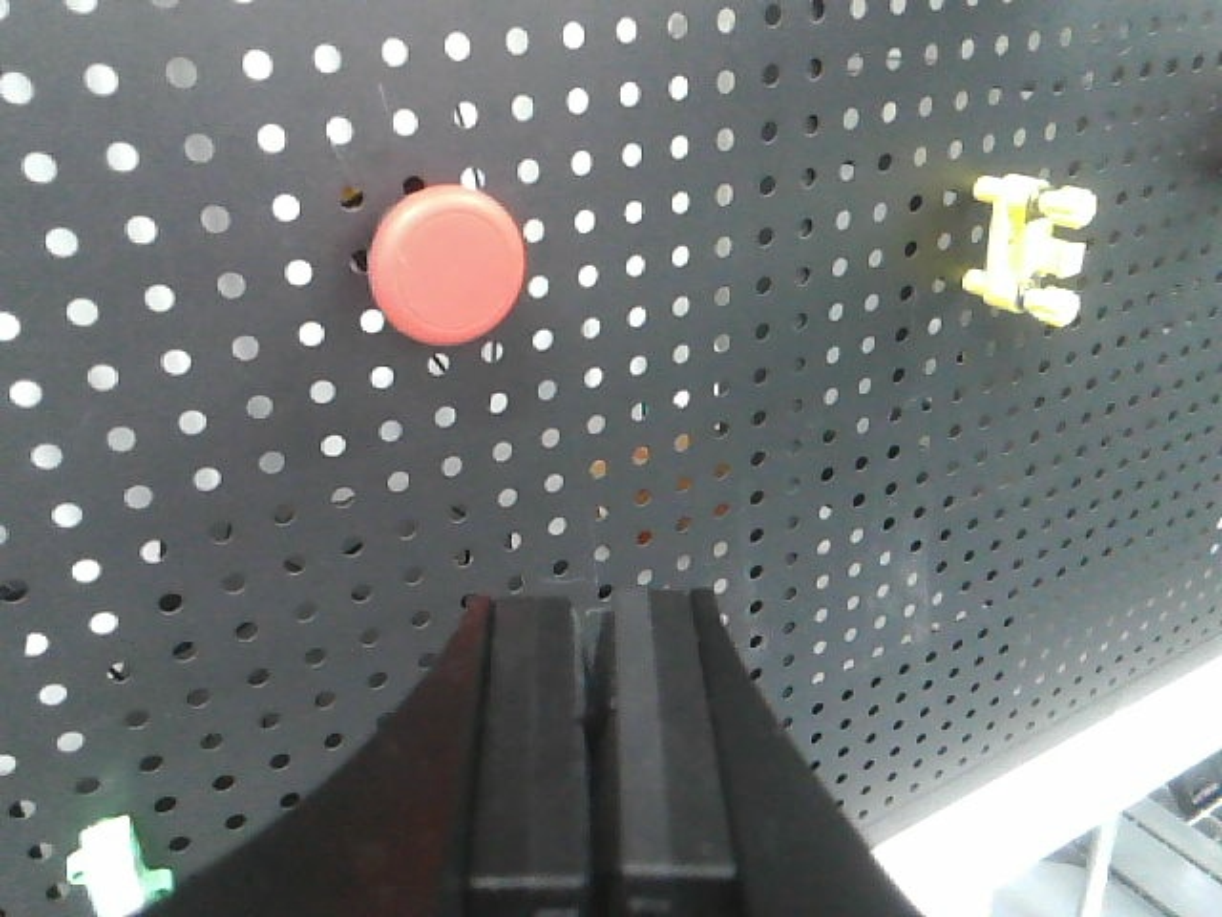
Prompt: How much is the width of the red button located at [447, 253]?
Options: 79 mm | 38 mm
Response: 38 mm

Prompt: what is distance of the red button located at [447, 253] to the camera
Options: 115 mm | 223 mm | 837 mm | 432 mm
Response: 223 mm

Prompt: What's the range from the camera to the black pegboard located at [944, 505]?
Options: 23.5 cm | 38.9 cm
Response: 38.9 cm

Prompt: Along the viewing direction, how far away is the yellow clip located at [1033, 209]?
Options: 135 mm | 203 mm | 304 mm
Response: 304 mm

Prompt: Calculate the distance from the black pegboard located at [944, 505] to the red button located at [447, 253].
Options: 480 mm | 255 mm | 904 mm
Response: 255 mm

